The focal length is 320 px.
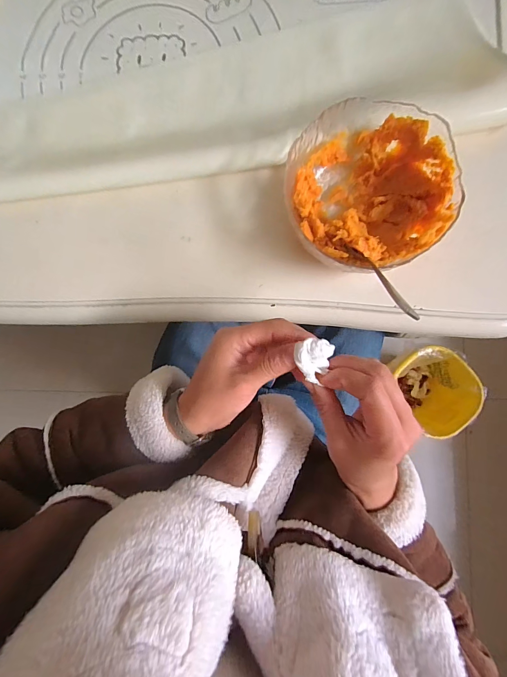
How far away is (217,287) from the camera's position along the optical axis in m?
0.35

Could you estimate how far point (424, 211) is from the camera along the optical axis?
307mm

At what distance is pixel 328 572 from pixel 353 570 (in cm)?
2.1

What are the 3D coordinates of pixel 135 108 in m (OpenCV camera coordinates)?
(-0.137, -0.268, 0.368)

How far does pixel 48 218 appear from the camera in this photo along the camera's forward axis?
0.36m

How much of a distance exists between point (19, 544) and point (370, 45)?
54.2 cm

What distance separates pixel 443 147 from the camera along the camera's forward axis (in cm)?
28.7

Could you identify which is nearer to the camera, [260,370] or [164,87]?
[260,370]

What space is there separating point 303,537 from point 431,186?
336 mm

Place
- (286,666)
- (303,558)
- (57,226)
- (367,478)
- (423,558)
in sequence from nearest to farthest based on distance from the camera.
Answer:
1. (286,666)
2. (303,558)
3. (367,478)
4. (423,558)
5. (57,226)

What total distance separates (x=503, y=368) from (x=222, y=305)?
1548 mm

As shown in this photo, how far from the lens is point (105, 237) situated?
36.0 cm

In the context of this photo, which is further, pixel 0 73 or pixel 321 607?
pixel 0 73

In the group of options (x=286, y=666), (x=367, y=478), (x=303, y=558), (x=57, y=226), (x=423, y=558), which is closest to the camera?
(x=286, y=666)

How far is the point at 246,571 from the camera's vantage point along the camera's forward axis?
20.3 cm

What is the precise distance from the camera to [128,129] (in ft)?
1.20

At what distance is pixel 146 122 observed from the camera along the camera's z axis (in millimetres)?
367

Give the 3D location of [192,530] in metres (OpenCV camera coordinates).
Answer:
(-0.036, 0.114, 0.188)

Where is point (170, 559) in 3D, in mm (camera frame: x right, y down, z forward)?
(-45, 120, 172)

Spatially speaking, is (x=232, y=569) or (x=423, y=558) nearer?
(x=232, y=569)

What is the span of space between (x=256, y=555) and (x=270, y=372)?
0.13 m

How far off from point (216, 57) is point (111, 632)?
1.657 ft

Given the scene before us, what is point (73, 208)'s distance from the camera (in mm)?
360
